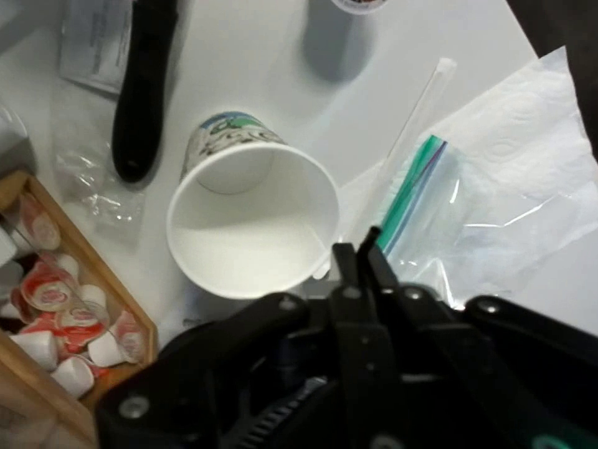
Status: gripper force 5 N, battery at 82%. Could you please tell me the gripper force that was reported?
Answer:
5 N
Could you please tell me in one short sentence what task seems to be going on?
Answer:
The gripper seems to be working around a paper cup, perhaps to prepare a drink.
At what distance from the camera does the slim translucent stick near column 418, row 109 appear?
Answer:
Approx. 0.342 m.
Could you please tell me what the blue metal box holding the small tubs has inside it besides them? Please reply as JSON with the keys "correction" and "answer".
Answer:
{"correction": "The box holding the small tubs is brown and looks wooden, not blue metal.", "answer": "Only the small tubs can be made out clearly inside it."}
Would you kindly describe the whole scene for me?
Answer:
A black gripper reaches over a white surface where an open paper cup stands. To the right are a clear plastic bag with a green strip and a white paper towel, and to the left is a wooden box of small white tubs with red and white lids. A black handle and some clear plastic packaging are near the top left.
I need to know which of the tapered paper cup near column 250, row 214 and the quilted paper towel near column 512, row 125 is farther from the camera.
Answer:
The quilted paper towel.
